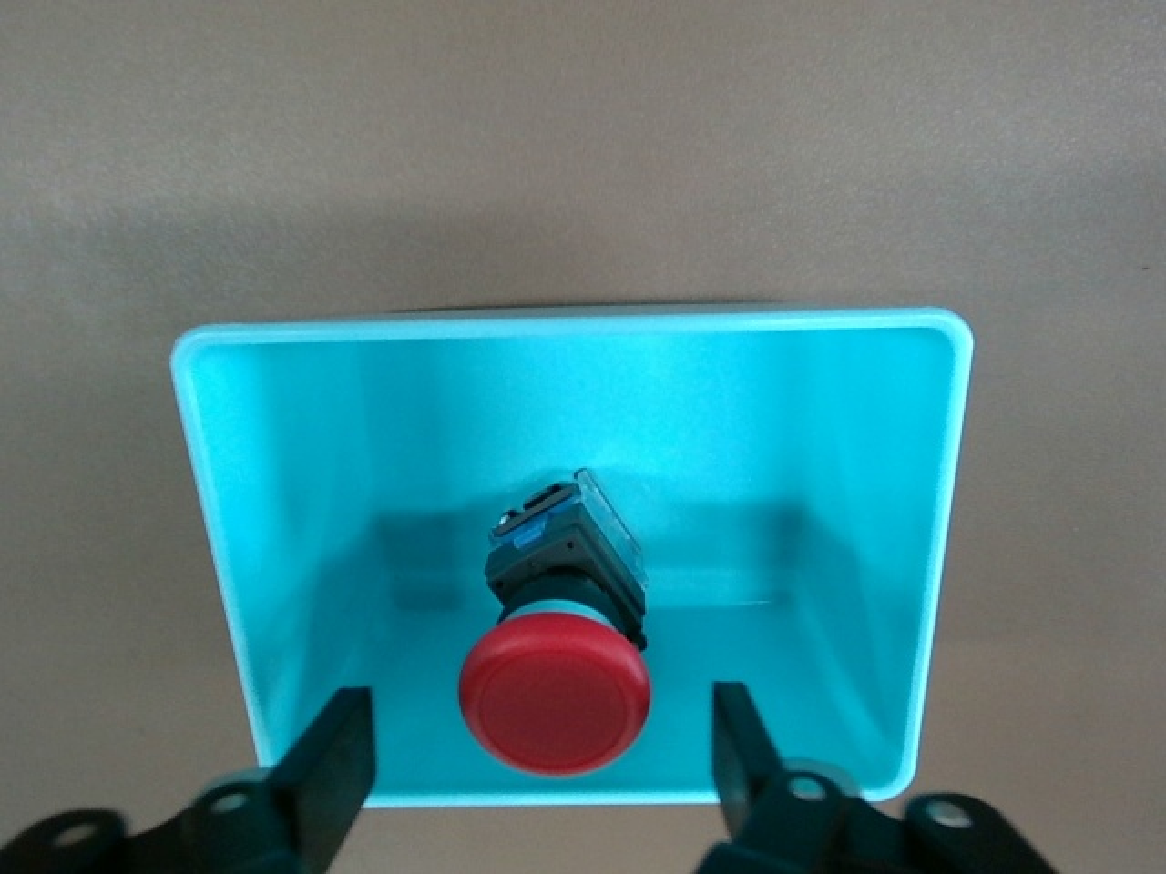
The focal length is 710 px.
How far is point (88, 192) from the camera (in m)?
0.183
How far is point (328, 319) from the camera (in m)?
0.192
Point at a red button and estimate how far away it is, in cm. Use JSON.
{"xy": [556, 700], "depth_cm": 13.6}
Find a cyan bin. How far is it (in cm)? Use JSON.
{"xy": [567, 328], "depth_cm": 12.4}
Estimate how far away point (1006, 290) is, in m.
0.189
